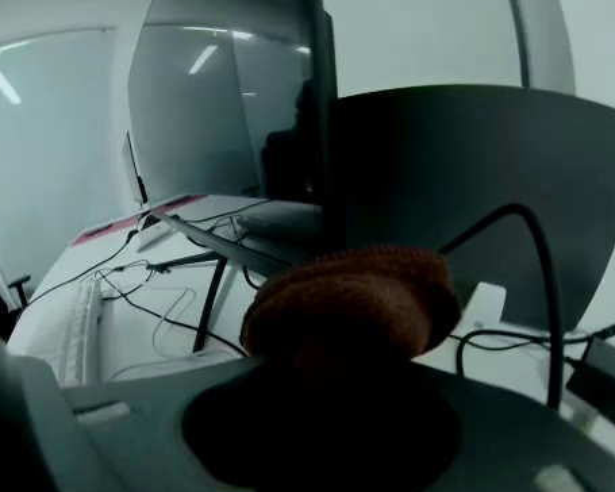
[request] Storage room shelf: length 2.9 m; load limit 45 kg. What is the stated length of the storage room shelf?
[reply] 2.9 m
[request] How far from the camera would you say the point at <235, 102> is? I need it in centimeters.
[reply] 9.7 centimeters
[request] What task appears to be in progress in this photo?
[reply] The gripper appears to be handling a reddish-brown fabric item at a desk.
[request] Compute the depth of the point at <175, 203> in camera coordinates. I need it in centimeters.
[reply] 25.1 centimeters
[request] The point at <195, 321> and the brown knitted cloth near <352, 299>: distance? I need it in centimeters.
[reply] 25.6 centimeters
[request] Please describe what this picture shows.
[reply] The picture shows a close view from a gripper of a reddish-brown fabric item, with a white desk holding monitors, a keyboard and several cables behind it.
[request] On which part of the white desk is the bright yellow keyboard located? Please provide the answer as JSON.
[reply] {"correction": "The keyboard is white, not bright yellow.", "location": "left side of the desk"}
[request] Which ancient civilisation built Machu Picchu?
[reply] The Inca civilisation
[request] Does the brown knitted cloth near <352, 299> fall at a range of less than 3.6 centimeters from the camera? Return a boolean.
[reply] False
